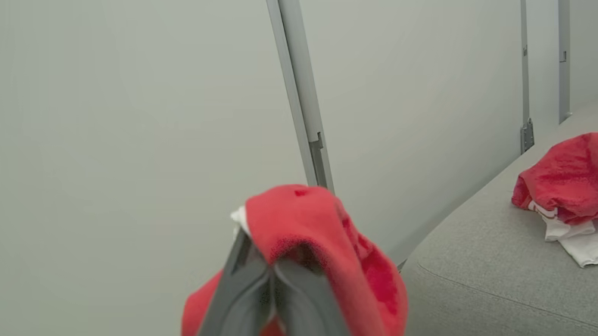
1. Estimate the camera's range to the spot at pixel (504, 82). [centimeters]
132.2
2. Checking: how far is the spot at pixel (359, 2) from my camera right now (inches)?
31.3
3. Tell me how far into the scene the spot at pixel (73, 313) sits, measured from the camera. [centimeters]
45.9
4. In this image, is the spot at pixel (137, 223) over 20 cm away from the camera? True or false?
true
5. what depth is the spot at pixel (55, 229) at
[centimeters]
44.3
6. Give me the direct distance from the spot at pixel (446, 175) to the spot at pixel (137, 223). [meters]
0.895
